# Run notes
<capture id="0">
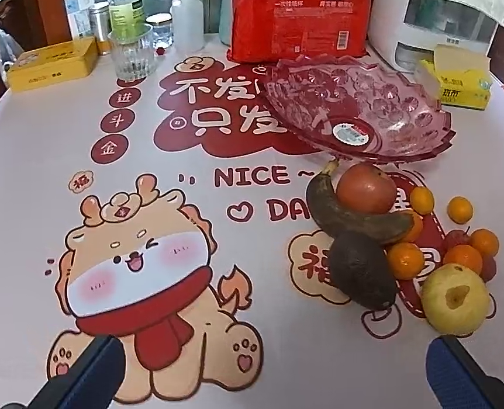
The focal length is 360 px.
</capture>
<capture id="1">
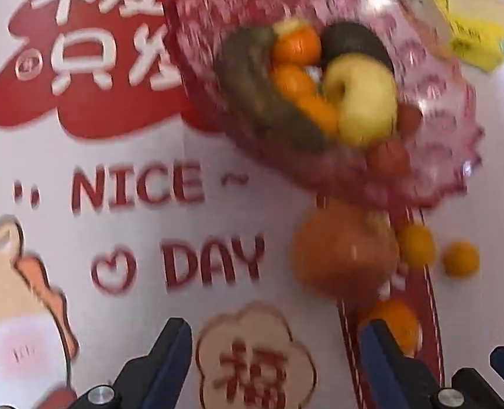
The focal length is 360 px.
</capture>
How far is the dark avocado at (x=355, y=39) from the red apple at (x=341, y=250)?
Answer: 18.7 cm
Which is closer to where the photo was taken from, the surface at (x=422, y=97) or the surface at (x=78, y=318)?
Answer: The surface at (x=78, y=318)
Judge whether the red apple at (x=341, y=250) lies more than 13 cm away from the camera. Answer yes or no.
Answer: Yes
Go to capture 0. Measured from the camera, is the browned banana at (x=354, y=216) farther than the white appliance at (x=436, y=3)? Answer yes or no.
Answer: No
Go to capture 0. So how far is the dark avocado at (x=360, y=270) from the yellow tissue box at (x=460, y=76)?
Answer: 51.2 cm
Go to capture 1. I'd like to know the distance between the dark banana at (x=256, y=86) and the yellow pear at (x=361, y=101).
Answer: 7.8 cm
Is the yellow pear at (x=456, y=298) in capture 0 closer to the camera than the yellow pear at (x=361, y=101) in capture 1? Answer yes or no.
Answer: No
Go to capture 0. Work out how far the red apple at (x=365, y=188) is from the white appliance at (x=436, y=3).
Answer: 47.9 cm
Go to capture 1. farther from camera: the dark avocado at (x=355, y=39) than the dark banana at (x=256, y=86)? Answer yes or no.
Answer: Yes
